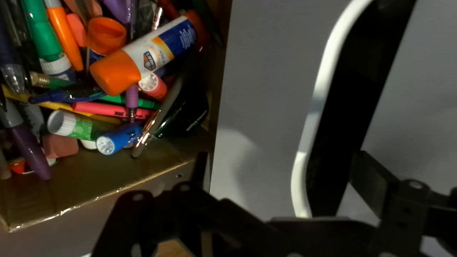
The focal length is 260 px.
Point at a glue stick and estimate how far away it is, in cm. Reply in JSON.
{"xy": [121, 69], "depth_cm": 19.2}
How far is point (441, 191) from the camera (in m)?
0.14
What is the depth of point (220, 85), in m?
0.26
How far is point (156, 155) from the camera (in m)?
0.27
